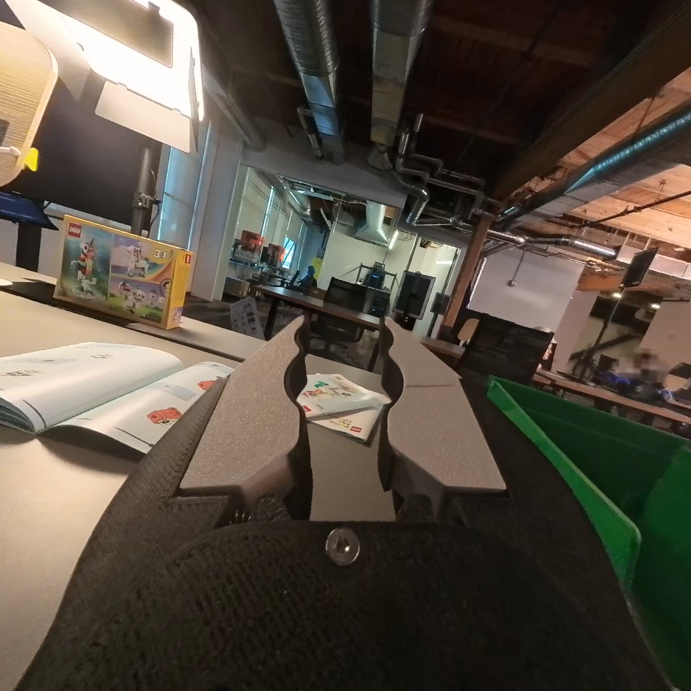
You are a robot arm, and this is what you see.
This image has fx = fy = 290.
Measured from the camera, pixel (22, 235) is 1.438 meters away.
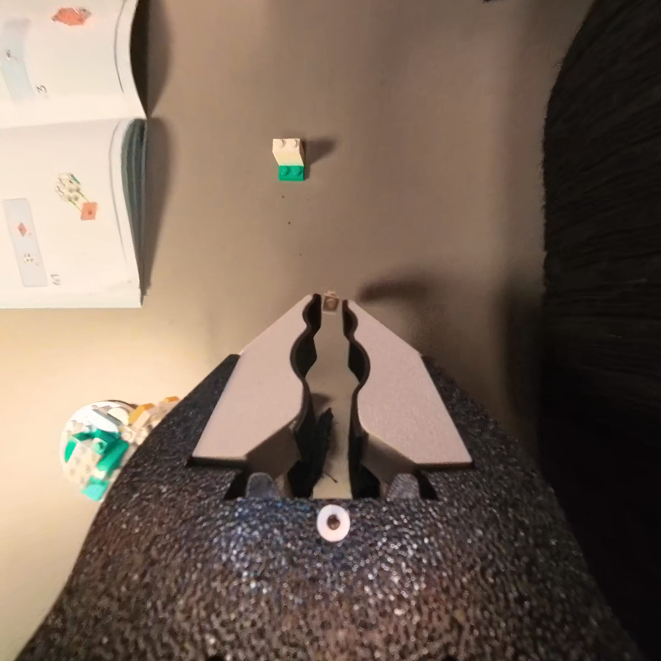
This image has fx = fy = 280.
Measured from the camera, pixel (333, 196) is 0.175 meters away.
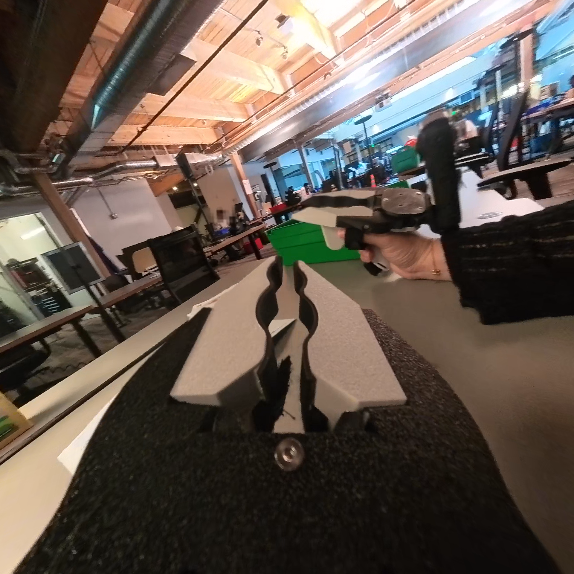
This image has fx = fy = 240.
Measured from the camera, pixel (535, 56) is 4.267 meters away.
